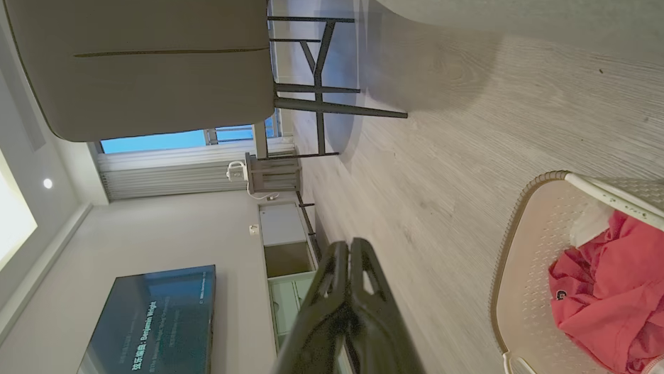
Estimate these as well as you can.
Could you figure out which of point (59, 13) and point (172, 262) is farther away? point (172, 262)
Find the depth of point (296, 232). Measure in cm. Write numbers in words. two hundred sixty centimetres
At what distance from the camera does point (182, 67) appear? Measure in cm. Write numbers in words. eighty-five centimetres
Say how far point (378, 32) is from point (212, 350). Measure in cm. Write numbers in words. one hundred ninety-nine centimetres
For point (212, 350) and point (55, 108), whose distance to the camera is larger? point (212, 350)
